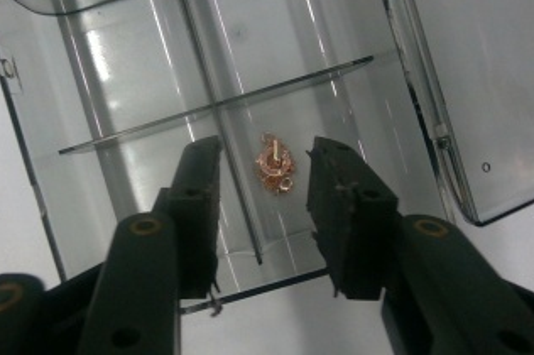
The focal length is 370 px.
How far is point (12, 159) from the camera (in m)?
0.16
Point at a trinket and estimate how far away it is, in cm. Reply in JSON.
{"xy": [274, 164], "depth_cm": 15.4}
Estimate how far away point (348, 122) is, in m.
0.15
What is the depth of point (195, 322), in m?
0.16
